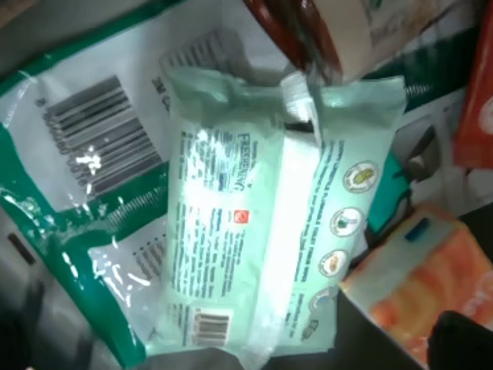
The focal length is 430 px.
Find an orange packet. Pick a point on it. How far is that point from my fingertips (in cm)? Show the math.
Where the fingertips would meet: at (220, 333), depth: about 9.5 cm
Orange packet: at (426, 275), depth: about 16.4 cm
Ahead = object depth - fingertip depth = 16.4 - 9.5 = 6.9 cm
Right of the fingertips: about 7.8 cm
Down from the fingertips: about 0.2 cm
Straight-line distance = sqrt(ahead^2 + right^2 + down^2) = sqrt(6.9^2 + 7.8^2 + 0.2^2) = 10.4 cm
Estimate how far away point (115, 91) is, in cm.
15.1
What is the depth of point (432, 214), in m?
0.176
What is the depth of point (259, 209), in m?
0.150
